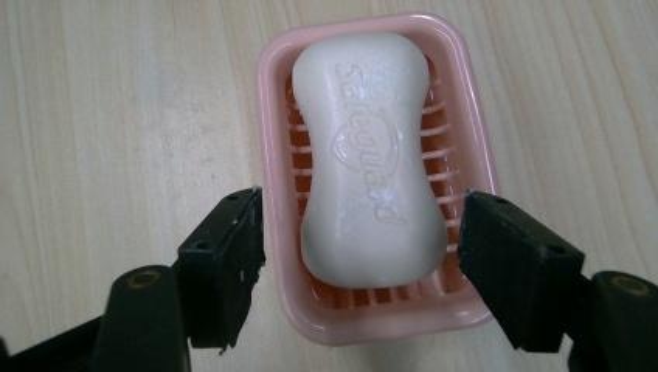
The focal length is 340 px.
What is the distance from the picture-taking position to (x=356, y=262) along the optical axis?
0.11 meters

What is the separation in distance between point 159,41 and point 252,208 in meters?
0.14

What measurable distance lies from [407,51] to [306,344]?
4.98 inches

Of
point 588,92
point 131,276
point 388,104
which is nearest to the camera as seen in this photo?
point 131,276

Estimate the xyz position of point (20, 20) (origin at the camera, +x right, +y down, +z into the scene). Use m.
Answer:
(-0.163, -0.088, 0.179)

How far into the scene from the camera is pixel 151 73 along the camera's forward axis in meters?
0.17

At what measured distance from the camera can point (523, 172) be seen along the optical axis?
157mm

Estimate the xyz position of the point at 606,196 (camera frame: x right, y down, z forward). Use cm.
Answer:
(12.8, 0.5, 15.4)

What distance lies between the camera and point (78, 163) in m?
0.17

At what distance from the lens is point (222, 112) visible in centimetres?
16.6

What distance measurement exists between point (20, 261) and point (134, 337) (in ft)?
0.52

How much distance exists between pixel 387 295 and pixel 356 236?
0.121 feet

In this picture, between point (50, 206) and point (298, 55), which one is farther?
point (50, 206)

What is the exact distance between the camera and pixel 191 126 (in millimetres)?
166

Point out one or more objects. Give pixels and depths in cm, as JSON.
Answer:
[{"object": "single soap dish", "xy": [272, 155], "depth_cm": 12.8}]

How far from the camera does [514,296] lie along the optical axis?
0.07 metres

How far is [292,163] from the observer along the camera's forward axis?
129 millimetres
